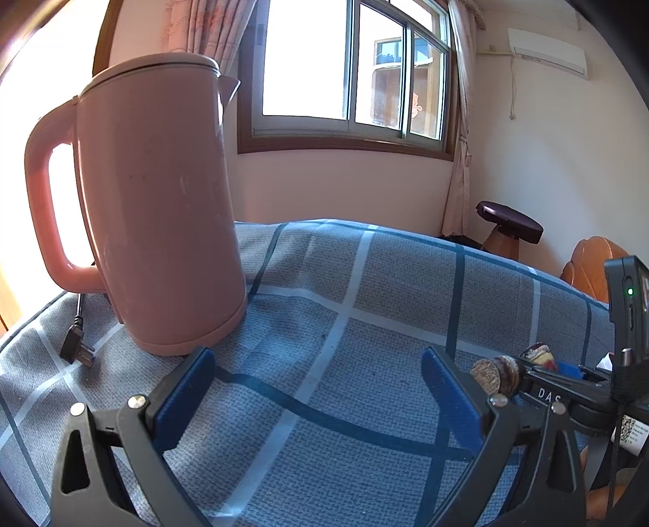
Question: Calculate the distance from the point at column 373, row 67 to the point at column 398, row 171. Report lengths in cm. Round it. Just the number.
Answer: 70

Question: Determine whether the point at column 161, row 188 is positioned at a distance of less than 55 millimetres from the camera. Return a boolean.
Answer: false

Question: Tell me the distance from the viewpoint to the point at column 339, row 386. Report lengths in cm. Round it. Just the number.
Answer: 17

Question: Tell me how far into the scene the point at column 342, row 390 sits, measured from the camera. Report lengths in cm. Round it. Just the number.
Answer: 16

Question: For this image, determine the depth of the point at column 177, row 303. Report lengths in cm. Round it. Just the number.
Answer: 17

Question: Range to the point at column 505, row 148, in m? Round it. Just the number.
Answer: 1.53

